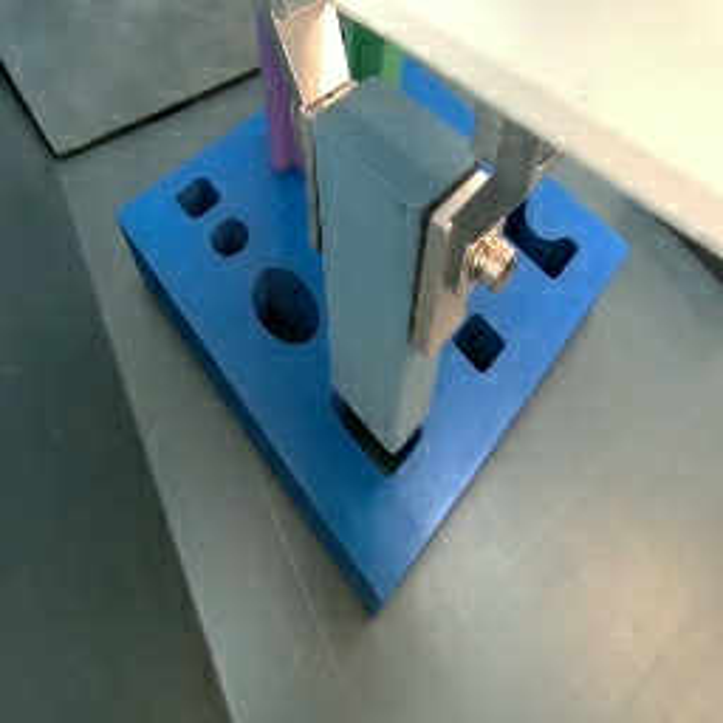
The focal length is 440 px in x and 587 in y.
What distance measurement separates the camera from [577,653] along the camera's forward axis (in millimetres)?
232

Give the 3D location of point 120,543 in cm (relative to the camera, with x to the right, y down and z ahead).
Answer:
(-10.7, 6.2, 20.2)

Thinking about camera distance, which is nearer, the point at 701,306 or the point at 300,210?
the point at 300,210

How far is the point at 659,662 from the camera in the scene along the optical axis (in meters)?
0.23

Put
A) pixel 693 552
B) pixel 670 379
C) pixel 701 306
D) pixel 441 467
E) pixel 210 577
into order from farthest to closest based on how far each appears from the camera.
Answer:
pixel 701 306, pixel 670 379, pixel 693 552, pixel 210 577, pixel 441 467

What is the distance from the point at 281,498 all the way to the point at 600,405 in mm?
211

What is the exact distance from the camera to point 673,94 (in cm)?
6.2

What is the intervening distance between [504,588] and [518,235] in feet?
0.56

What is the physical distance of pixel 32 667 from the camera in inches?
5.33

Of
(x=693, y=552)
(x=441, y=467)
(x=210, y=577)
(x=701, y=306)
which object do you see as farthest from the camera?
(x=701, y=306)

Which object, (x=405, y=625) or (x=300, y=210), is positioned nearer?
(x=405, y=625)

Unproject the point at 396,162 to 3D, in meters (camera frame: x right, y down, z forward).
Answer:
(0.012, -0.040, 0.116)

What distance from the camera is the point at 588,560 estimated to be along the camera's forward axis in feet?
0.82

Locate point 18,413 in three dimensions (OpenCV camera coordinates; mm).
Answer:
(-138, 15, 181)

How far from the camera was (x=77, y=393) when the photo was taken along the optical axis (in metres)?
0.23

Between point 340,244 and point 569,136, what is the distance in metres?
0.08

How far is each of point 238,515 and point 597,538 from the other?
0.21 m

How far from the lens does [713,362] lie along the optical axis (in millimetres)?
308

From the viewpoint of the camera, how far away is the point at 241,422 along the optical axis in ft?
0.85

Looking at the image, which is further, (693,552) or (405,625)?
(693,552)

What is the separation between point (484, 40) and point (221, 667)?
230 millimetres

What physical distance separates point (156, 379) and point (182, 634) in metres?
0.12

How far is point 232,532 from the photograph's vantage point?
0.25 metres
